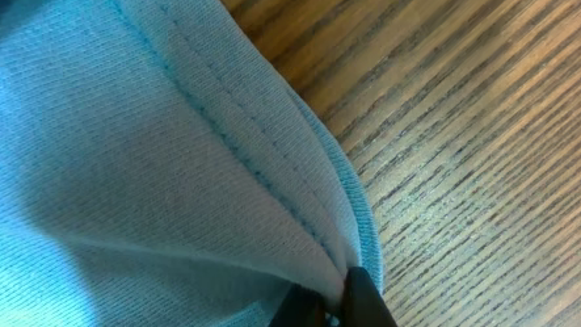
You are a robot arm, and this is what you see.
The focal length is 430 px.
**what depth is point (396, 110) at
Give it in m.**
0.089 m

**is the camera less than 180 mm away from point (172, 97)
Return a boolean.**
true

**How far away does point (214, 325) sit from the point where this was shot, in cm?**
10.0 cm

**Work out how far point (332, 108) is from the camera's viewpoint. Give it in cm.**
8.8 cm

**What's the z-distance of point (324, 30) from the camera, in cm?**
8.1 cm

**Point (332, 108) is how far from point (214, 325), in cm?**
5.5 cm

